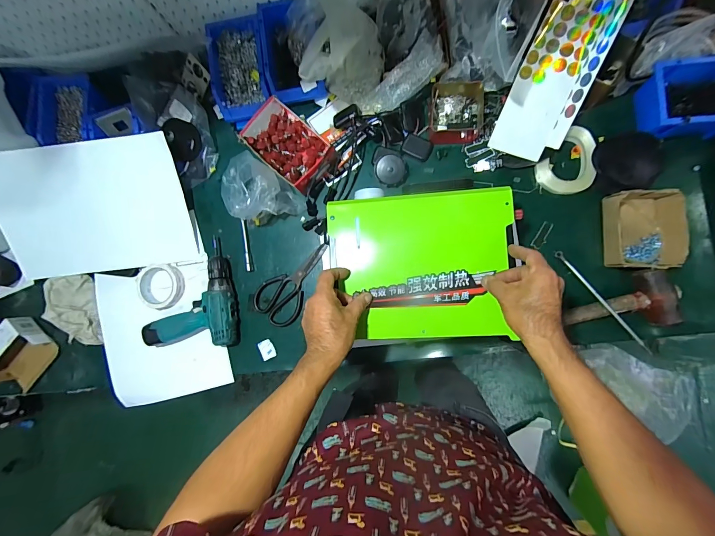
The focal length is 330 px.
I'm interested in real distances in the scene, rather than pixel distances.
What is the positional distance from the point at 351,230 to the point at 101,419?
1.577 metres

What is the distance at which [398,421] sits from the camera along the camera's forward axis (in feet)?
1.385

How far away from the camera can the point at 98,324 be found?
0.748m

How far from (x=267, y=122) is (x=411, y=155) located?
311 millimetres

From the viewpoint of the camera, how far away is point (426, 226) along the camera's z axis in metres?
0.564

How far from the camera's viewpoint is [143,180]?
75.7 cm

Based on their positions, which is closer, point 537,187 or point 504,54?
point 504,54

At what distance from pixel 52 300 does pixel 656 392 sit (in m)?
1.704

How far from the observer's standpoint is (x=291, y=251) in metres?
0.714

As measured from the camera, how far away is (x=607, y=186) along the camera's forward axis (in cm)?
61.8

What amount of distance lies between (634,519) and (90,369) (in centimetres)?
96.9

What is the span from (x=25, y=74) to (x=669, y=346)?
212.3 centimetres

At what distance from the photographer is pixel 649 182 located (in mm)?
628

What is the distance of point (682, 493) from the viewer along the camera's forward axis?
0.298m

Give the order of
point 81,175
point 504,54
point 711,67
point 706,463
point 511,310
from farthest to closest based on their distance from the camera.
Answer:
1. point 706,463
2. point 81,175
3. point 711,67
4. point 504,54
5. point 511,310

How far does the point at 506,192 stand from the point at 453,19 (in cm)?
40.1

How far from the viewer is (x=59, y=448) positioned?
58.59 inches

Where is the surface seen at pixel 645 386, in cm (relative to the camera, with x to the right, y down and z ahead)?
(95.7, 39.6, 111.3)

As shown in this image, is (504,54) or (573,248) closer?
(504,54)

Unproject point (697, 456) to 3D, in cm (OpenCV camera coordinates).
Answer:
(125.8, 69.6, 123.7)

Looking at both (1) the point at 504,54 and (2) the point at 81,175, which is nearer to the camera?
(1) the point at 504,54

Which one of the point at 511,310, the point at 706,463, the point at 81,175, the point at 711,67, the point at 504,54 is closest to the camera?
the point at 511,310

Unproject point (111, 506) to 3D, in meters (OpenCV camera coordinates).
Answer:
(-0.988, 0.961, 1.345)
